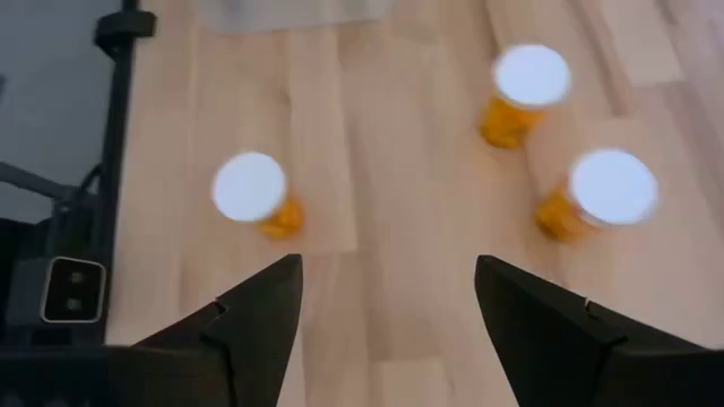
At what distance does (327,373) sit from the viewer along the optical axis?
0.252 meters

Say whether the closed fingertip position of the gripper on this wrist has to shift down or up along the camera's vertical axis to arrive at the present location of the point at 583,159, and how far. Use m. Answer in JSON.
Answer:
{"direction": "up", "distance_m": 0.046}

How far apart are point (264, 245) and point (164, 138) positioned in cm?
13.8

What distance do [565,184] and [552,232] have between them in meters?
0.053

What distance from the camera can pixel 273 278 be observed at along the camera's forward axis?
0.282 ft

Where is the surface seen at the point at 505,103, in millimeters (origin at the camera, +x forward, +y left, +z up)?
(238, -95, 67)

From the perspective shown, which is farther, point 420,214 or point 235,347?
point 420,214

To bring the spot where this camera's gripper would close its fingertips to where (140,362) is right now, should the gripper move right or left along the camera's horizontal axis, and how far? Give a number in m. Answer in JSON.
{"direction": "left", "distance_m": 0.034}

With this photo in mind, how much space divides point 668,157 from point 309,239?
0.917ft

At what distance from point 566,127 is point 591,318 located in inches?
10.51

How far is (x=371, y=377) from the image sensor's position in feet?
0.816

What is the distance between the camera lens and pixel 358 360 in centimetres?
25.3

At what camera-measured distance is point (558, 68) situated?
0.227 m

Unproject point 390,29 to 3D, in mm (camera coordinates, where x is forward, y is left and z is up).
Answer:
(334, -28, 161)

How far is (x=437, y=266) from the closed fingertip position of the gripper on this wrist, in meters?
0.166

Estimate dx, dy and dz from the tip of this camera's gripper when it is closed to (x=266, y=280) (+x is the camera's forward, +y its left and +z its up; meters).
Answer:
(-0.024, 0.032, 0.001)

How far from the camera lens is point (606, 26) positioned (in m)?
0.314

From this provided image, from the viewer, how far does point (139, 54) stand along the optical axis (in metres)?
0.352

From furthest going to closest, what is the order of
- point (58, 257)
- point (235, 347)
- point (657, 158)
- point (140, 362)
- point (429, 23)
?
1. point (429, 23)
2. point (657, 158)
3. point (58, 257)
4. point (235, 347)
5. point (140, 362)

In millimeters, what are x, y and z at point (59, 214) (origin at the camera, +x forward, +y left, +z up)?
(266, 221, -6)

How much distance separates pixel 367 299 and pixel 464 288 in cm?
7.0

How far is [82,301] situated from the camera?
0.255 meters

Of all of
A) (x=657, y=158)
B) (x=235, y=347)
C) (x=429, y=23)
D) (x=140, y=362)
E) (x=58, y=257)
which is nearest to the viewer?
(x=140, y=362)

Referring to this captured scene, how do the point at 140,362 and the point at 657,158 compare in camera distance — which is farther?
the point at 657,158

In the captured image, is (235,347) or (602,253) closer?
(235,347)

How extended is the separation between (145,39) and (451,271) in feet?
1.191

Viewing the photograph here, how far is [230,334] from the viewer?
2.40 inches
